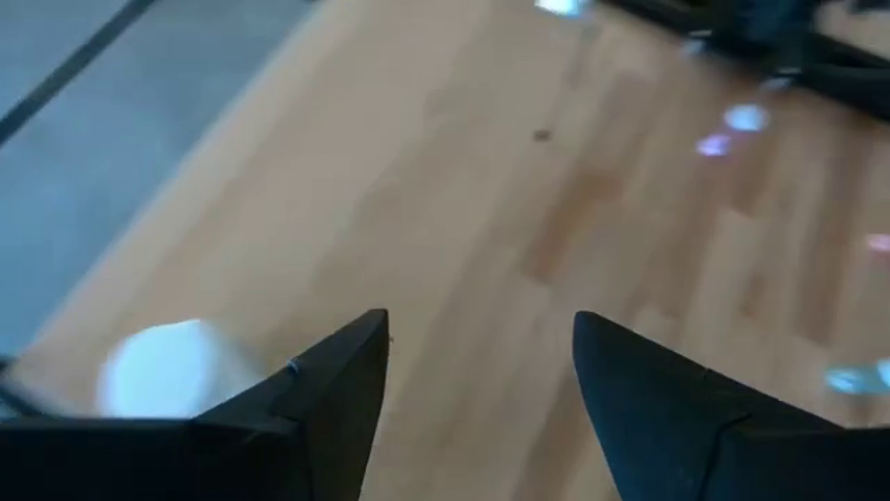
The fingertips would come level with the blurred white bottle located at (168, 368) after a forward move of 4.8 centimeters.
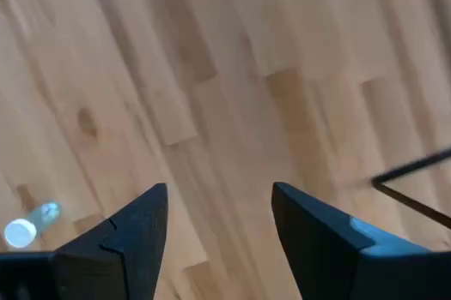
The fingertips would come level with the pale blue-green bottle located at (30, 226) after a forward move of 12.7 centimeters.
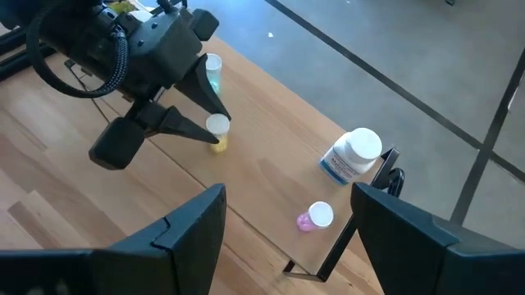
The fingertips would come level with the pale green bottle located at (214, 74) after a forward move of 25.5 centimeters.
